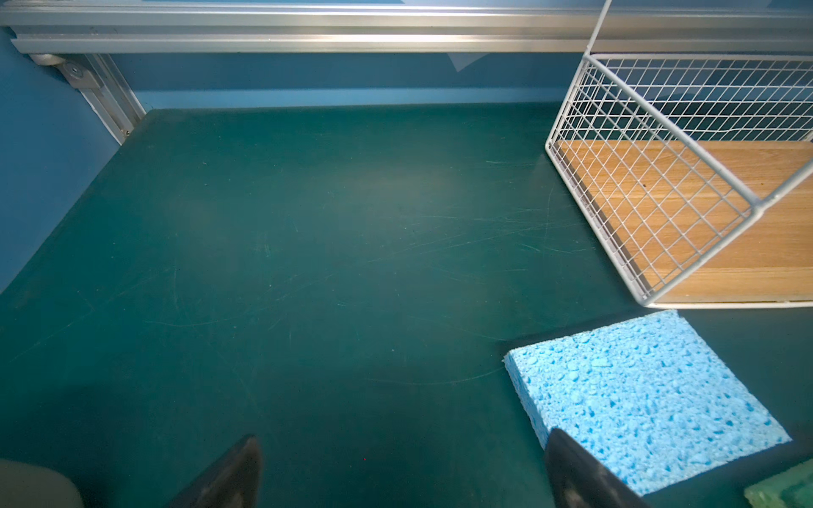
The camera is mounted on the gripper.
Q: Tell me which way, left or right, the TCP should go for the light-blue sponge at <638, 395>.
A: The light-blue sponge at <638, 395>? right.
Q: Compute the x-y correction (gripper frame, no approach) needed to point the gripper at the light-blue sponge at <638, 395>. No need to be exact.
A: Shift 12 cm to the right and 4 cm down.
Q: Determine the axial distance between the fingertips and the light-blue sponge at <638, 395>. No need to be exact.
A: 4 cm.
